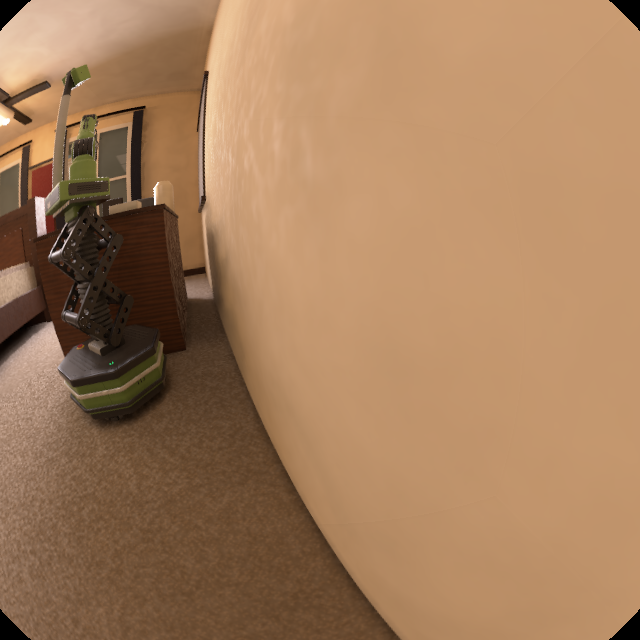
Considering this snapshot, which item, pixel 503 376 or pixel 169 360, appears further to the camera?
pixel 169 360

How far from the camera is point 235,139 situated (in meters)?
0.506

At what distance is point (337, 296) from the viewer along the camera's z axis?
22.2 centimetres

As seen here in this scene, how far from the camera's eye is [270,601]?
313mm

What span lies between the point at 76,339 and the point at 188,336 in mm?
764

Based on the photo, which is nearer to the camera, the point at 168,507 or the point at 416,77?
the point at 416,77

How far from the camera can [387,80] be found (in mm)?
108

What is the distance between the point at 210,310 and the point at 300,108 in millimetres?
2056

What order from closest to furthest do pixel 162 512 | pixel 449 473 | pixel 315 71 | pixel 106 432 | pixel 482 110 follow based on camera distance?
pixel 482 110
pixel 449 473
pixel 315 71
pixel 162 512
pixel 106 432

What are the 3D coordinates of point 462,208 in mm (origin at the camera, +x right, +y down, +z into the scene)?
(66, -51, 100)

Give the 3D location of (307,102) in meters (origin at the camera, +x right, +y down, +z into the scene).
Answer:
(-0.012, -0.214, 0.193)

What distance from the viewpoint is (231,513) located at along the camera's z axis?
0.534m

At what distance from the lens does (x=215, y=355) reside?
1.350 metres

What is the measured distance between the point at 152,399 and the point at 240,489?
64.4 cm

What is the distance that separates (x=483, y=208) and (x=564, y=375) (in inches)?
3.05

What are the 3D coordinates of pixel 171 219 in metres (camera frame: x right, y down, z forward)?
(-1.035, -0.700, 1.515)

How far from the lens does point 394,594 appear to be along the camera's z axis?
21.3 centimetres

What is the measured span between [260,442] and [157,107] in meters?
4.480

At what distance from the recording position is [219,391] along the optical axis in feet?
3.453

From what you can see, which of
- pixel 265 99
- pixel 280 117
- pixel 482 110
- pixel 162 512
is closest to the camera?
pixel 482 110

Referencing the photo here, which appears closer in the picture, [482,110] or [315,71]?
[482,110]

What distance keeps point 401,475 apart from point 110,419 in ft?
3.787

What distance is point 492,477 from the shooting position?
0.332ft
